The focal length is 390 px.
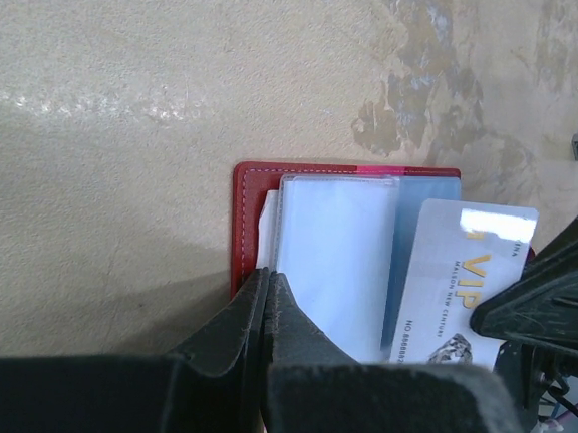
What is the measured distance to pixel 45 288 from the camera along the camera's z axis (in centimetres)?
10.6

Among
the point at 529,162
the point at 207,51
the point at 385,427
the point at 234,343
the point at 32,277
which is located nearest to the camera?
the point at 385,427

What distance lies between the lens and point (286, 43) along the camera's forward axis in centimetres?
14.6

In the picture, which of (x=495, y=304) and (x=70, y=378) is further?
(x=495, y=304)

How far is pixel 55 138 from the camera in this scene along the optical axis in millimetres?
103

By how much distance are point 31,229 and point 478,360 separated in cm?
19.1

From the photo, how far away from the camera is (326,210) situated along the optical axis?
159mm

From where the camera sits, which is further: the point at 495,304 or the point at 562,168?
the point at 562,168

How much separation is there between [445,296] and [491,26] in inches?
7.04

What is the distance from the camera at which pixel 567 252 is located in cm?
17.6

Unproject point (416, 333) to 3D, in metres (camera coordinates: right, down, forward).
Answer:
(0.060, 0.055, 0.183)

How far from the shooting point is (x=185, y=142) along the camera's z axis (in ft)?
0.41

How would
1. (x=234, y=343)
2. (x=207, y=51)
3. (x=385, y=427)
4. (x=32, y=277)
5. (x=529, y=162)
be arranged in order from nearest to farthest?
(x=385, y=427)
(x=234, y=343)
(x=32, y=277)
(x=207, y=51)
(x=529, y=162)

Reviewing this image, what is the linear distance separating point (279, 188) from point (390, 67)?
9.0 centimetres

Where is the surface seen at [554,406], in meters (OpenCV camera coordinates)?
(0.292, 0.209, 0.426)

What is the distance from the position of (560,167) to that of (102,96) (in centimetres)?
40.3

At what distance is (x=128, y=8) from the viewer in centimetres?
11.0

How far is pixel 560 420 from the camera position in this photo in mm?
448

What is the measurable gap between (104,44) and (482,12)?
0.22 m

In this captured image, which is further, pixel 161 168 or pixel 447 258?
pixel 447 258

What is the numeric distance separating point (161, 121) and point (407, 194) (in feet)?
0.41

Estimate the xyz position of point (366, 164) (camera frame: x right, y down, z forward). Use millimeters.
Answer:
(37, -24, 185)

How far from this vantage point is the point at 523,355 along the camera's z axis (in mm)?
364
